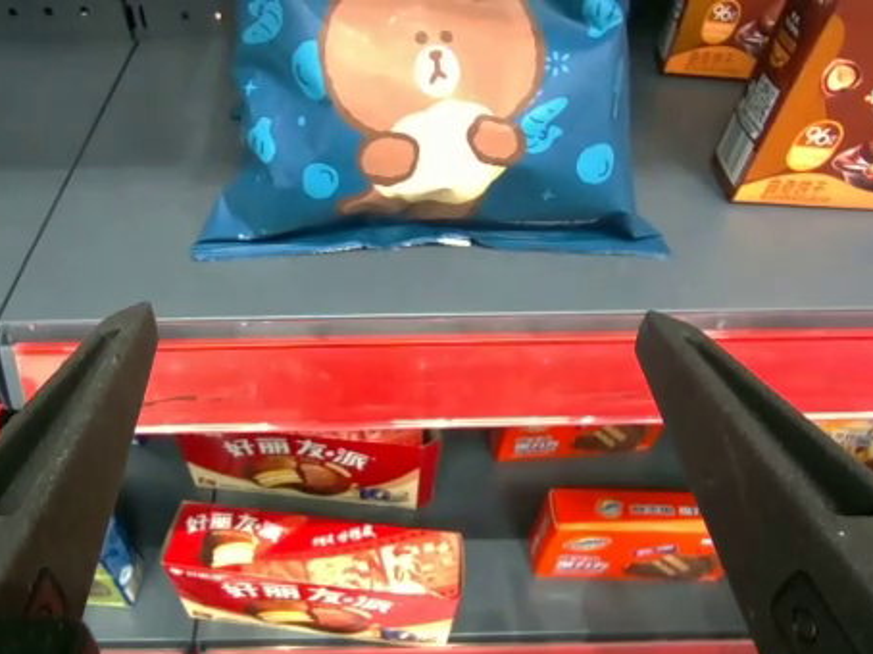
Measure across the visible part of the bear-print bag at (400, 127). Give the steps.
Actual size ≈ 14.3 cm
Edges: (245, 129), (628, 126)
Apparent size = √((628 - 245)² + (129 - 126)²) = 383 px
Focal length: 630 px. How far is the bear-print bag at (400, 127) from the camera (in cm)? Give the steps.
Distance from the camera = focal length × actual size / apparent size = 630 × 14.3 / 383 = 23.5 cm
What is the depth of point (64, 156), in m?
0.319
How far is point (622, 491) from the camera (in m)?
0.520
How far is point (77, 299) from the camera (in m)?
0.251
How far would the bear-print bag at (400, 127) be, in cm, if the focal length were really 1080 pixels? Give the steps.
Distance from the camera = focal length × actual size / apparent size = 1080 × 14.3 / 383 = 40.3 cm
